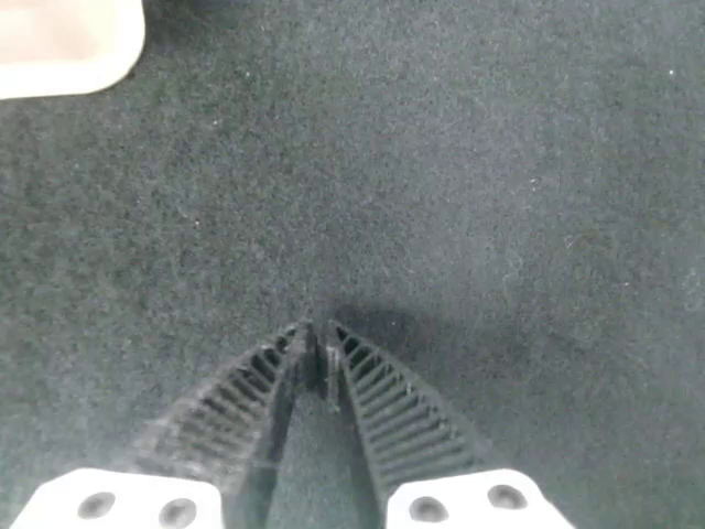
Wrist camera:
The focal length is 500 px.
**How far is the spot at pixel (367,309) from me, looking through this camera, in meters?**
0.136 m

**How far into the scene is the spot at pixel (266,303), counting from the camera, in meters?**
0.135 m

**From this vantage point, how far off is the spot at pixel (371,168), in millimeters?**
138 mm

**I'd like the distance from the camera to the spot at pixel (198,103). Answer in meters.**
0.136 m

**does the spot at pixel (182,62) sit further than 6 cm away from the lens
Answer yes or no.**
yes

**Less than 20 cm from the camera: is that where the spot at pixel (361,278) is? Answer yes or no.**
yes

